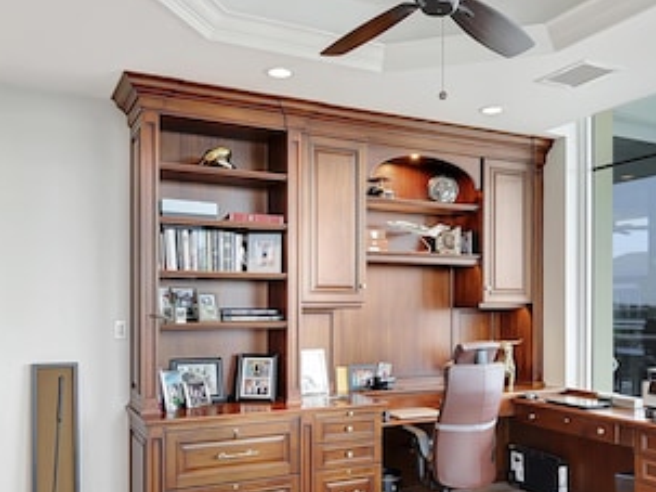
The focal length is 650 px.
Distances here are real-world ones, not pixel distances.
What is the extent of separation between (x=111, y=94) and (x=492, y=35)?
2317 millimetres

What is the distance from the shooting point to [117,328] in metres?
3.86

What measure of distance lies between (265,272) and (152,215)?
0.76m

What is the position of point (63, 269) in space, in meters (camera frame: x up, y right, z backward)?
(-0.15, -1.51, -3.77)

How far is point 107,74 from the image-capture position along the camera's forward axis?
353cm

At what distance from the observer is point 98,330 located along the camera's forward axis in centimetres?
382

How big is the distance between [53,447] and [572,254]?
12.2ft

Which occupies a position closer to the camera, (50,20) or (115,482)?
(50,20)

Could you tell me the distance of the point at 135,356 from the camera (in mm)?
3750

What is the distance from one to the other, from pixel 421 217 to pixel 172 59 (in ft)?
7.48

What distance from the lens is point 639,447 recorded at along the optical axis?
11.7ft

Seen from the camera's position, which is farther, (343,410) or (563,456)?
(563,456)

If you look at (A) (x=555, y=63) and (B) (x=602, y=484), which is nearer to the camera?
(A) (x=555, y=63)

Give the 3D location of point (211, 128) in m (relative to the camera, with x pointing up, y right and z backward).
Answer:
(0.69, -0.70, -4.00)

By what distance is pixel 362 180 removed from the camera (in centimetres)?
428

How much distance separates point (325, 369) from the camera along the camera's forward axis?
14.1 feet

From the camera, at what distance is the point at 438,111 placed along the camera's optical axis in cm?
431

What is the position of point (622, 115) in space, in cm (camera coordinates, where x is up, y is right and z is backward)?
(89, 205, -462)

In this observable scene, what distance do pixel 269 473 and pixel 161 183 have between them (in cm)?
182

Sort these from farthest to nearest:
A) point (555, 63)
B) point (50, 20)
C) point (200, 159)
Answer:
point (200, 159) → point (555, 63) → point (50, 20)

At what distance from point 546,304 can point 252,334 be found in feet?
7.45

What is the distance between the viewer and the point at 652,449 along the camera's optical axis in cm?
349

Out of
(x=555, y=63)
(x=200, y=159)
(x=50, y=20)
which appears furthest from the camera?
(x=200, y=159)
